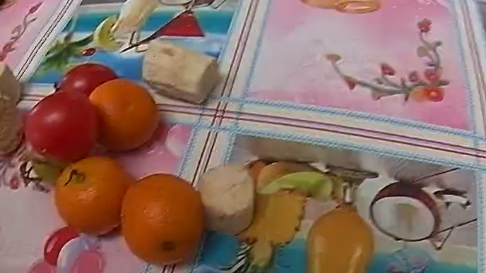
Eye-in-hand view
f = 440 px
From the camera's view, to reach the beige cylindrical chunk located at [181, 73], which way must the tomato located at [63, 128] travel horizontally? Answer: right
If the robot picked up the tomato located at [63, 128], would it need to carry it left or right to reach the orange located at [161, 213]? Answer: right
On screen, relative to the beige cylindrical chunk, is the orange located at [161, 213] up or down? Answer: down
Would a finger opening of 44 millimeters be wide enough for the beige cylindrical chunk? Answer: yes
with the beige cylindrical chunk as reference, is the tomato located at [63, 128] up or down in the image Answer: down
